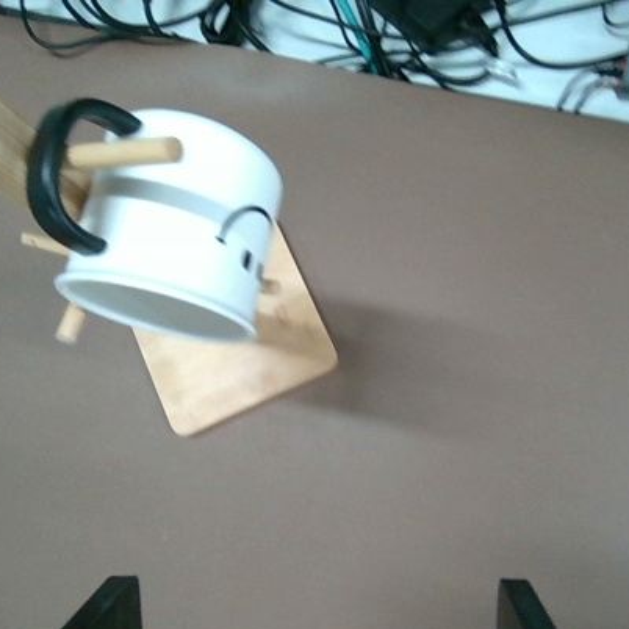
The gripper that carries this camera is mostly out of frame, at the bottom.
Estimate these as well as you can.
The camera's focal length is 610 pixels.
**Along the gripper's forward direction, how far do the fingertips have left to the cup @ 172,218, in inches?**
4.0 inches.

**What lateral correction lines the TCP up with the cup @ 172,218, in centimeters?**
Left 6.8 centimeters.

